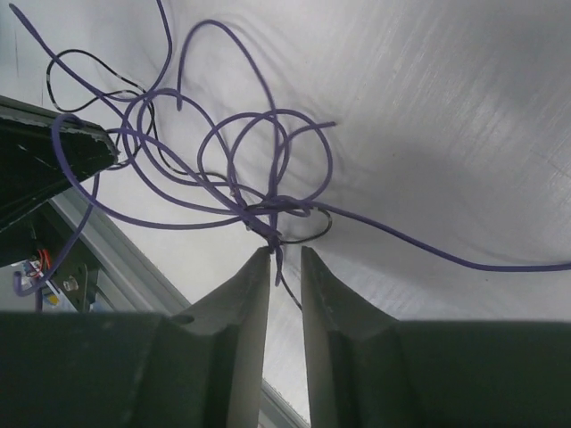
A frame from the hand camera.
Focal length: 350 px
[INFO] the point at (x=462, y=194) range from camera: 4.9 inches
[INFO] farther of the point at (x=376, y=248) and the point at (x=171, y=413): The point at (x=376, y=248)
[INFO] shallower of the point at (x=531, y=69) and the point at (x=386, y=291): The point at (x=531, y=69)
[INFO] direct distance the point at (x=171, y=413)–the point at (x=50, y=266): 13.0 inches
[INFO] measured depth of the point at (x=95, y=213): 10.7 inches
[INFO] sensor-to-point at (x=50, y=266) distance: 12.1 inches
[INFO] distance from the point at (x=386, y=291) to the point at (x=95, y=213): 9.0 inches
